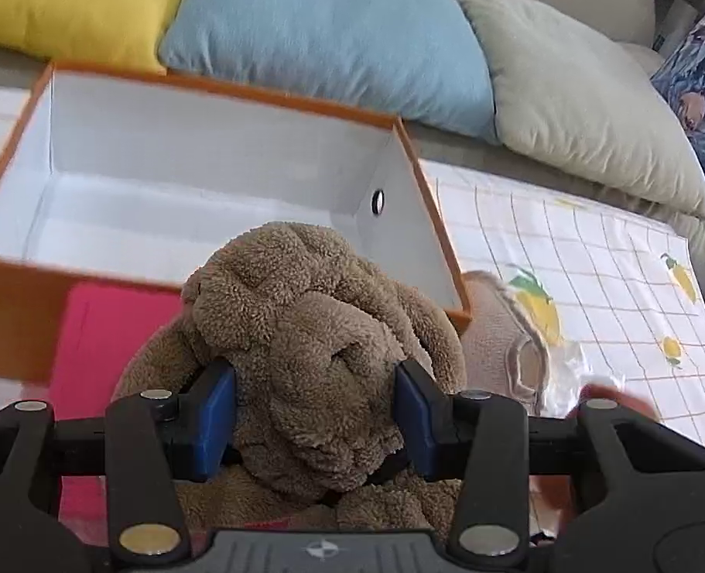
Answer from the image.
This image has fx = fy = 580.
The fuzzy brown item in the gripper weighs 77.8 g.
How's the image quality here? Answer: A bit soft and blurry, but evenly lit
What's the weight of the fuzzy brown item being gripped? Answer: 77.8 g
Who's farther from the camera here, the spot at pixel (595, 4) or the open orange box seen at (9, 313)? Answer: The spot at pixel (595, 4)
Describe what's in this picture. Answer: A gripper is holding a fuzzy brown bundle in front of an open orange-edged box with a white inside, on a checked cloth with yellow fruit prints, with yellow, blue and beige cushions behind.
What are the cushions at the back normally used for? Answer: They're for leaning or resting on when sitting on a sofa.
